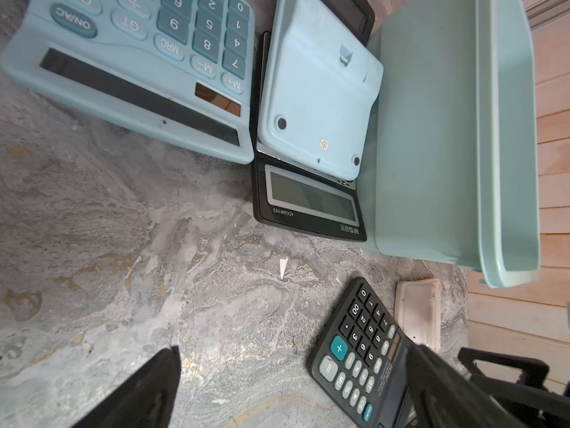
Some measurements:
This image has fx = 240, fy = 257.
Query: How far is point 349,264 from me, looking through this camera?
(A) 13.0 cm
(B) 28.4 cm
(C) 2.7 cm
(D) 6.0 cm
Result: B
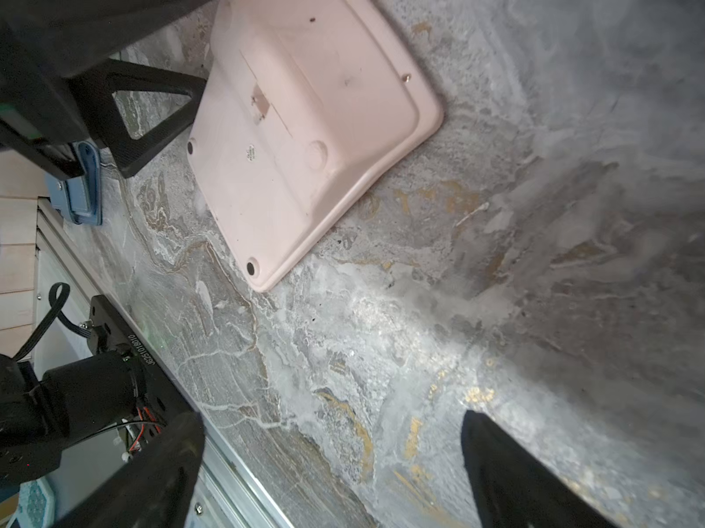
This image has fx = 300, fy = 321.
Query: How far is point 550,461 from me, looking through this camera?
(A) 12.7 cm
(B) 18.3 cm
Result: A
